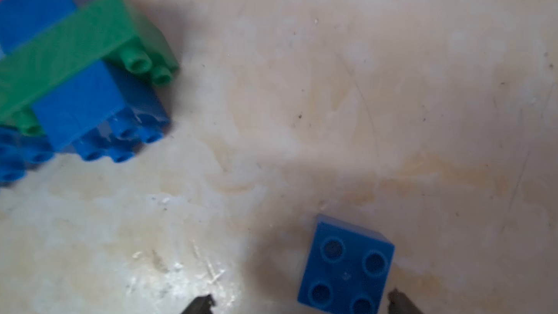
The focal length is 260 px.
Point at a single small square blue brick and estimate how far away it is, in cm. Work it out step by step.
Pixel: (344, 272)
Edges: (307, 260), (386, 281)
Apparent size = √((386 − 307)² + (281 − 260)²) = 82 px
Physical size ≈ 3.1 cm
Depth = focal length × physical size / apparent size = 260 × 3.1 / 82 = 9.8 cm
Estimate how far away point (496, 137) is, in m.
0.121
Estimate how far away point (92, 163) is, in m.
0.129
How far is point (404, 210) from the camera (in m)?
0.122
